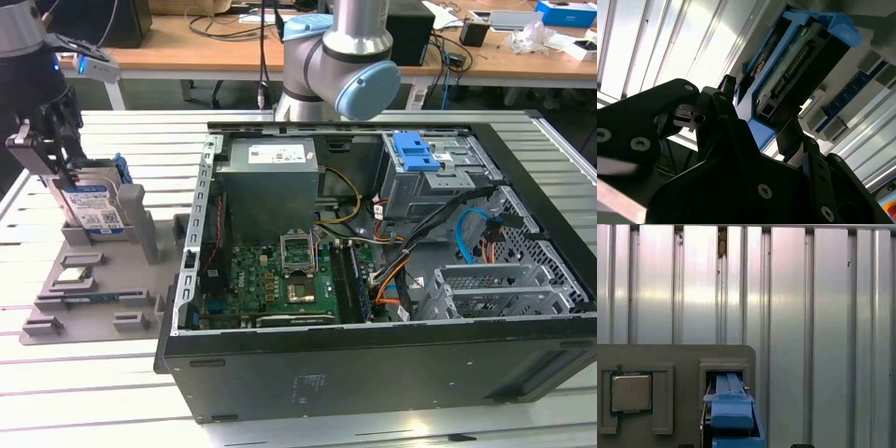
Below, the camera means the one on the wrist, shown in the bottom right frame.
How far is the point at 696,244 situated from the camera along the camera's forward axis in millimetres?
283

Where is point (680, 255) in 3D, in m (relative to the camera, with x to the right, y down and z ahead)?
(-0.061, -0.075, 0.285)

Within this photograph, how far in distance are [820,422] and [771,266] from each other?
0.490 ft

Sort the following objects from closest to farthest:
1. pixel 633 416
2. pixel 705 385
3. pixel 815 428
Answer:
pixel 705 385, pixel 633 416, pixel 815 428

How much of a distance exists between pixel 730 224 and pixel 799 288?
8.6cm

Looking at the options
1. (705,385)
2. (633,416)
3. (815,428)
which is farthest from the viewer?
(815,428)

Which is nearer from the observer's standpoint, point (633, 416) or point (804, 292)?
point (633, 416)

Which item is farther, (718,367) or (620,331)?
(620,331)

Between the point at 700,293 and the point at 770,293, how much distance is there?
6.3cm

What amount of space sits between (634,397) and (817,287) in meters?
0.190

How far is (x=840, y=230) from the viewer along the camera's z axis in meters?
0.295

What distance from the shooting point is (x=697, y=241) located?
0.927 feet

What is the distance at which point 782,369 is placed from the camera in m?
0.289

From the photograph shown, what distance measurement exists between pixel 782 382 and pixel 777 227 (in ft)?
0.467

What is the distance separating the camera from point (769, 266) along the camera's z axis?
11.47 inches

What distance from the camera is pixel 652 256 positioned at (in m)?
0.279

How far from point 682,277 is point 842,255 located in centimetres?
14.9

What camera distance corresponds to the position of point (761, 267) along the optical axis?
0.291 m

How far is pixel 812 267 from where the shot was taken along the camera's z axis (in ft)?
0.968

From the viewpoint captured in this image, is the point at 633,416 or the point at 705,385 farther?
the point at 633,416

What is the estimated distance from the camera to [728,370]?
9.45 inches

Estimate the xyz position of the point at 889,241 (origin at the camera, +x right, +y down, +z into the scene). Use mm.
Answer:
(133, -88, 298)

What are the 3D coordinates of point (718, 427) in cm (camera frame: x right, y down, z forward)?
(-1.1, 3.5, 12.1)
